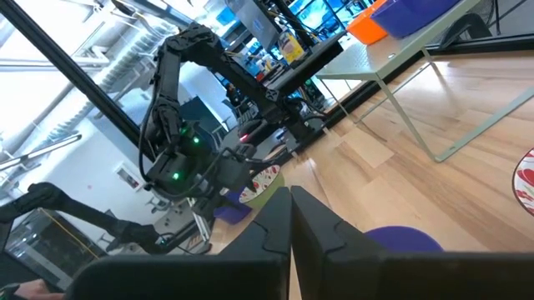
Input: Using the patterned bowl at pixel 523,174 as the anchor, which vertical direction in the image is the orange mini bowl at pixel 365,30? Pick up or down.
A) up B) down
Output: A
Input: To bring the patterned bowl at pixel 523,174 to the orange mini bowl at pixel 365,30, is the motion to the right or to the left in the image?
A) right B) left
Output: B
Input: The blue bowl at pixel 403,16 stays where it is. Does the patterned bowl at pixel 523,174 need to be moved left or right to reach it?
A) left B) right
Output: A
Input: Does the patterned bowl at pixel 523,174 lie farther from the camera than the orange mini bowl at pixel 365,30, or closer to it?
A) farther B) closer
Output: B
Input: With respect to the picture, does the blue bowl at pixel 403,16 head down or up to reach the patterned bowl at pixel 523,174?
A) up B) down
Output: B
